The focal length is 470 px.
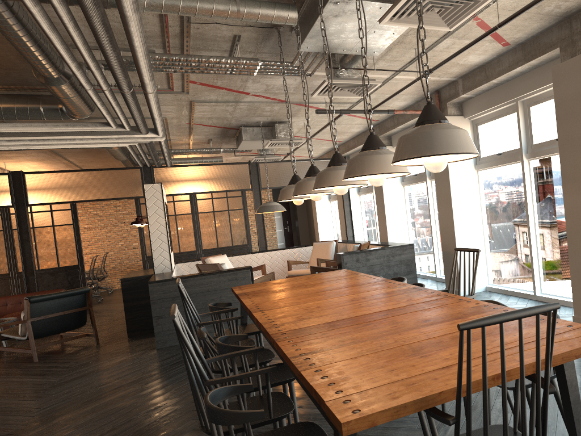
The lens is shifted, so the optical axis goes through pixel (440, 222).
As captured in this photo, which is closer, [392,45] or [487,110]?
[392,45]

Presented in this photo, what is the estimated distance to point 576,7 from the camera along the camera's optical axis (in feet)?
14.7

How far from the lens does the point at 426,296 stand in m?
3.08

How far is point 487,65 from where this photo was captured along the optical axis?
19.8 ft

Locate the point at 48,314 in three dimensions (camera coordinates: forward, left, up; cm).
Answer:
(592, 491, -115)

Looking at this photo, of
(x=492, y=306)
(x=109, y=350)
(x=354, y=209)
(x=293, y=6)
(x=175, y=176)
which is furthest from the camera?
(x=354, y=209)

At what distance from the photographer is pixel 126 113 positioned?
21.5ft

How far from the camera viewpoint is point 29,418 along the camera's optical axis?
3.84 m

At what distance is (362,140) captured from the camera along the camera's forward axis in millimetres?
10346

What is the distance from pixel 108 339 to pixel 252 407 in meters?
5.60

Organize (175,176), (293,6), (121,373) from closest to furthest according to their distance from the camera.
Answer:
(293,6) < (121,373) < (175,176)

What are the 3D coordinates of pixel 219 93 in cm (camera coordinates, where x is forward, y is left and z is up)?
(607, 284, 166)

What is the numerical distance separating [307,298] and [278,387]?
3.26ft

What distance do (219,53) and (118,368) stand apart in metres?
3.48

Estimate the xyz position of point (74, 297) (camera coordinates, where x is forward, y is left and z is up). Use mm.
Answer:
(6186, 4788, -975)

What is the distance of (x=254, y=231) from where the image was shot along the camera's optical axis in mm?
14662

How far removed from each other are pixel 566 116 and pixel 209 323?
146 inches

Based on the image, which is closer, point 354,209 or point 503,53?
point 503,53

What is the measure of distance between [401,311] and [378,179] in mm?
781

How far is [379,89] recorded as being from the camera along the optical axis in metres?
6.71

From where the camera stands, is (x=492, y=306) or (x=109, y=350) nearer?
(x=492, y=306)

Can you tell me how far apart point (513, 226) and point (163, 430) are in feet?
15.3

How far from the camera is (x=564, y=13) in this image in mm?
4599
